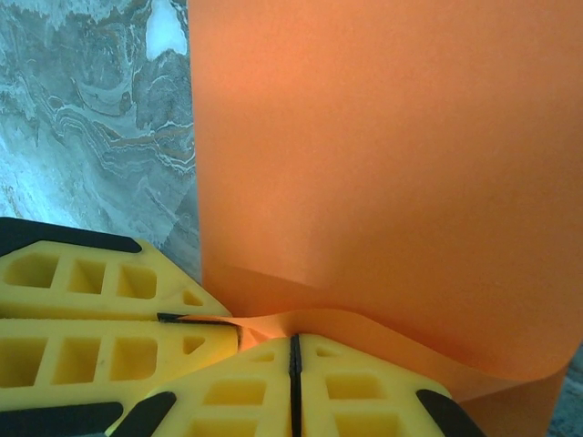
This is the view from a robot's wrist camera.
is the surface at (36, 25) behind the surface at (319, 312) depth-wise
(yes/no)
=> Yes.
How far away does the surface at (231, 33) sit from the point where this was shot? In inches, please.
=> 3.5
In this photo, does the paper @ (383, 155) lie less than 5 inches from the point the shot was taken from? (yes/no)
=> Yes.
